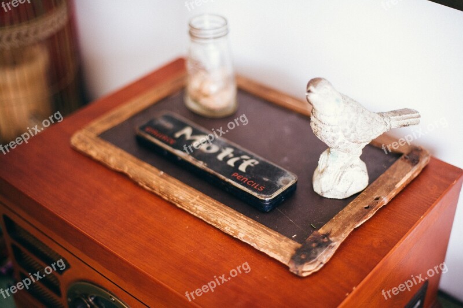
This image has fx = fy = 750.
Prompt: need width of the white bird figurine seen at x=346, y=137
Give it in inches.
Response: 4.0

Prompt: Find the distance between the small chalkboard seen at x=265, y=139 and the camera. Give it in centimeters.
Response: 85.2

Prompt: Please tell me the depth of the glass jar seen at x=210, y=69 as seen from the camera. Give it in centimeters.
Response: 87.4

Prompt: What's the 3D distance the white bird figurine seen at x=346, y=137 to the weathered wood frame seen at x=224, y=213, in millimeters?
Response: 142

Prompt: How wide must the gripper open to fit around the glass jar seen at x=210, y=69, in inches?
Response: 2.1

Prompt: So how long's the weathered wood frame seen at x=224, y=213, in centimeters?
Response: 31.4

